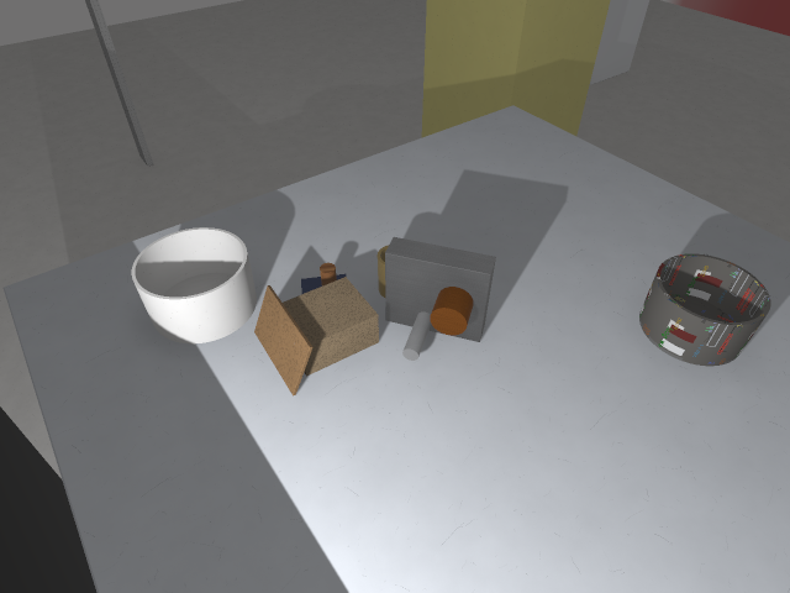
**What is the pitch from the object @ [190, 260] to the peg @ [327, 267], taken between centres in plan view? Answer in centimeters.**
16.6

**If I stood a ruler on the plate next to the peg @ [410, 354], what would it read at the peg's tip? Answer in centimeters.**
6.3

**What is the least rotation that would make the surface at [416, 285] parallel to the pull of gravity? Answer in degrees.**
0

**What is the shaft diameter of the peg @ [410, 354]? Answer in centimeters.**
2.0

